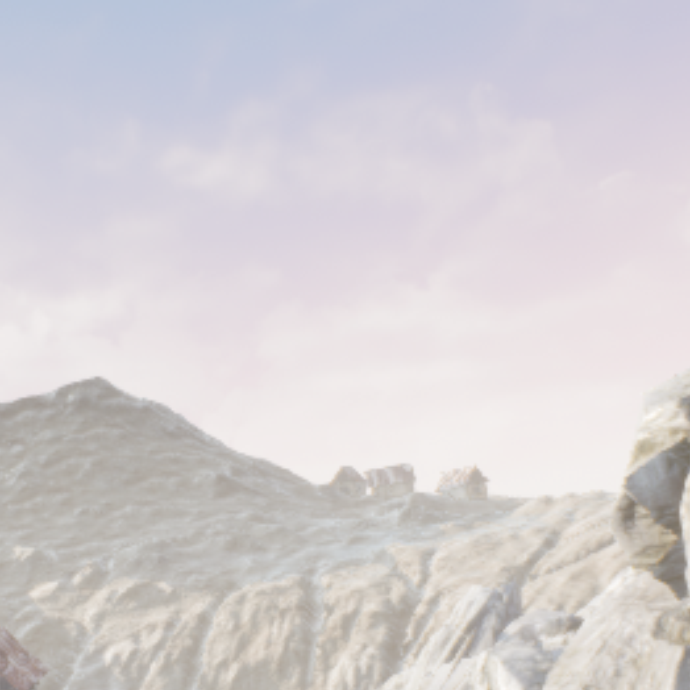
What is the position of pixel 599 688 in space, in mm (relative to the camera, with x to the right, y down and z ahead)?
(10765, 15161, 37226)

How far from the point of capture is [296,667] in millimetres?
60452

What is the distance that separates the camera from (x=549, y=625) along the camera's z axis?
45306 millimetres

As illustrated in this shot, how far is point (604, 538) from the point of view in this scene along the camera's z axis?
2686 inches

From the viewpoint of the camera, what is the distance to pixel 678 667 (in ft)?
112

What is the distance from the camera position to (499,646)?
4465 cm

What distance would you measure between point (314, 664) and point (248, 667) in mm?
5030

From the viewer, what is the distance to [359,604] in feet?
222

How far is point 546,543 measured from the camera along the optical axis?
242 feet

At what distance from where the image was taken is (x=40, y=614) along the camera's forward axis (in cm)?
7196

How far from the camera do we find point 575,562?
217 ft

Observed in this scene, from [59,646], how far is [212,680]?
15971 millimetres

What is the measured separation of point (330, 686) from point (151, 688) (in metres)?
13.6

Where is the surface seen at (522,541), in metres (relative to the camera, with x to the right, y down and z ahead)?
(14.93, 17.82, 76.10)

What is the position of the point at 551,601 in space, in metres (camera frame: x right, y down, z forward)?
(13.57, 17.86, 58.61)

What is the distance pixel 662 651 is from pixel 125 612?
5177 centimetres
